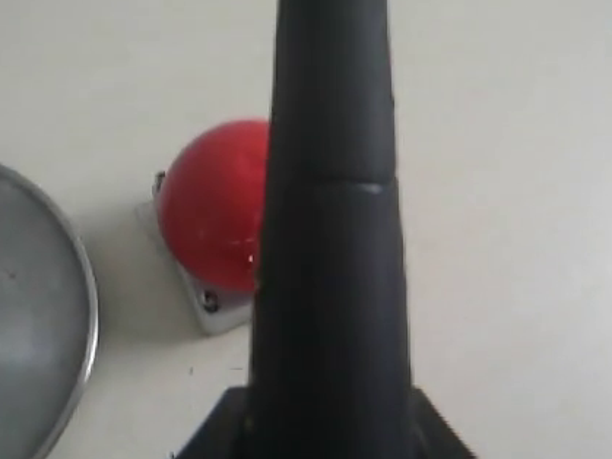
### Locate the red button and estimate the distance from the camera (millimetres). Format: JSON
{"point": [212, 199], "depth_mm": 327}

### Point column 376, row 450 further away than point column 411, row 275? Format: JSON
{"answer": false}

